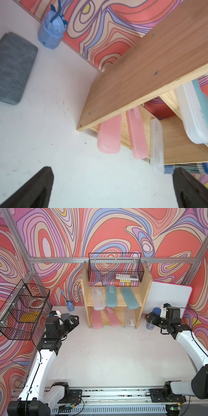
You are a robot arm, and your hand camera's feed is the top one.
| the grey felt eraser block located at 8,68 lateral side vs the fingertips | Left. |
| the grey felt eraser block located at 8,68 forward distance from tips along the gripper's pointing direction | 0.209 m. |
